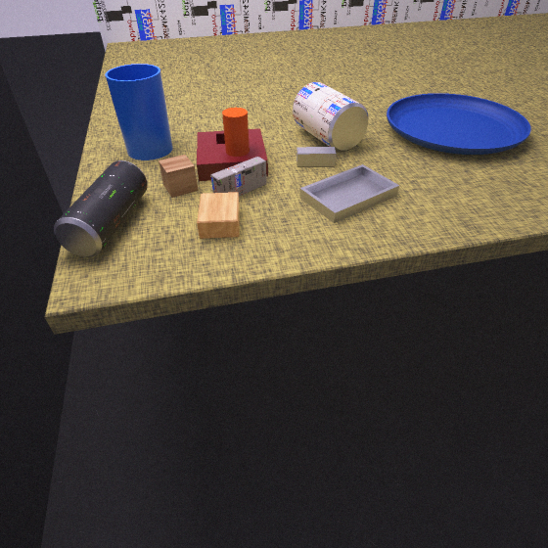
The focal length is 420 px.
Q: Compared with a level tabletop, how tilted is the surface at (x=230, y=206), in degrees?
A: 0
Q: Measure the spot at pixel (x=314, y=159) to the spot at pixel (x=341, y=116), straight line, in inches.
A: 2.8
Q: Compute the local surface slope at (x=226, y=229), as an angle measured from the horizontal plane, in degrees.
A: 90
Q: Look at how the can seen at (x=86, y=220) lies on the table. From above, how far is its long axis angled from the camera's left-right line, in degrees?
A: 80
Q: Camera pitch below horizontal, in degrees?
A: 42
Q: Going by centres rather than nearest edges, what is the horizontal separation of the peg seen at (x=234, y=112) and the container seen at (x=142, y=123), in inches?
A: 6.1
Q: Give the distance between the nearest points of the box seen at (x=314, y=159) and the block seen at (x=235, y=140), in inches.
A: 1.8
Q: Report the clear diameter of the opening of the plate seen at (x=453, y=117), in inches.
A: 8.5
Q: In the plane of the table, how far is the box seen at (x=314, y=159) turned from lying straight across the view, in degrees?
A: 1
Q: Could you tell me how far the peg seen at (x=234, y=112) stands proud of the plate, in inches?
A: 2.2
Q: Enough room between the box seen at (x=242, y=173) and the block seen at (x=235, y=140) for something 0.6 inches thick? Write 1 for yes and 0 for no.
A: 0
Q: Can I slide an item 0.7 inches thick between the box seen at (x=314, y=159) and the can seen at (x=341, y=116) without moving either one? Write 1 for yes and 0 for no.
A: 0
